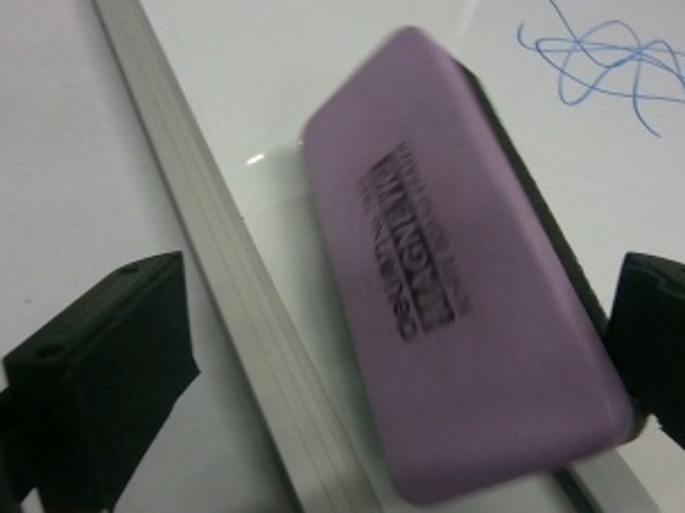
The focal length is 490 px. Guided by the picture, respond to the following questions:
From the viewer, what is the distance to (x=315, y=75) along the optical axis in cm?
20.3

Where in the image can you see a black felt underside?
(536, 195)

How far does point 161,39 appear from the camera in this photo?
20.2cm

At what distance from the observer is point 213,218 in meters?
0.154

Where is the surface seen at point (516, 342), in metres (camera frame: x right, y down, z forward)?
(0.036, 0.018, 0.099)

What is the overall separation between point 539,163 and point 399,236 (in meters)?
0.097

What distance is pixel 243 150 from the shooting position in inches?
6.91

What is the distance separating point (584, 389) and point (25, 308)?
14.4cm

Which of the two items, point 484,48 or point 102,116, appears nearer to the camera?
point 102,116

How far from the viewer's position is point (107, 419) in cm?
7.1

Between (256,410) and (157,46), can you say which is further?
(157,46)

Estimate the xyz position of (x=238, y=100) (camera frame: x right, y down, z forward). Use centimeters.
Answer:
(-4.0, -6.0, 18.9)

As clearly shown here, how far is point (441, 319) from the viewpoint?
0.370 ft

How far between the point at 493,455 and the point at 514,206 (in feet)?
0.171

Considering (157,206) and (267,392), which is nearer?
(267,392)

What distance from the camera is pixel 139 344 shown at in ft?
0.265

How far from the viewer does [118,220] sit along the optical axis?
160 millimetres

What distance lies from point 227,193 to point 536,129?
13.1 centimetres
